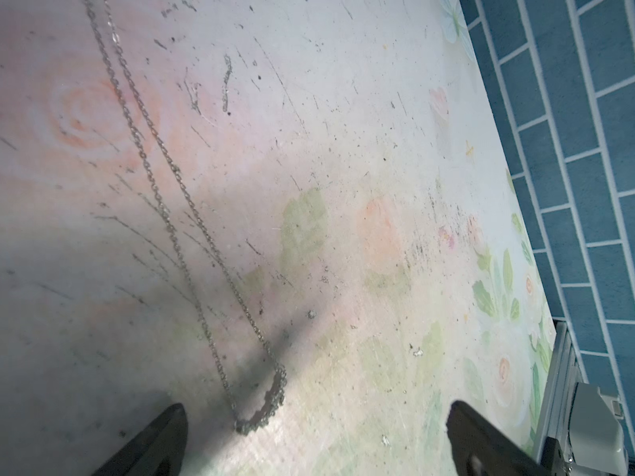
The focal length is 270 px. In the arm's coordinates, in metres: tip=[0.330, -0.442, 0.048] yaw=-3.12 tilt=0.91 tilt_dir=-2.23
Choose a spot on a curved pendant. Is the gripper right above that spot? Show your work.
Curved pendant: at (279, 392)
Spot straight below the gripper: (272, 387)
Gap right in the picture ≈ 0.004 m
Gap up in the picture ≈ -0.002 m
Picture right, in the arm's axes = (cos(yaw), sin(yaw)) = (cos(-3.12), sin(-3.12)) = (-1.000, -0.022)
Picture up, in the arm's axes = (-sin(yaw), cos(yaw)) = (0.022, -1.000)
Move = gap right * picture right + gap up * picture up = 0.004 * (-1.000, -0.022) + (-0.002) * (0.022, -1.000) = (-0.004, 0.002) m
Target = tip + move = (0.330, -0.442) + (-0.004, 0.002) = (0.326, -0.440) m
Distance to move = sqrt((-0.004)^2 + 0.002^2) = 0.004 m
Lined up (within 0.02 m)? 0.004 < 0.02, so yes
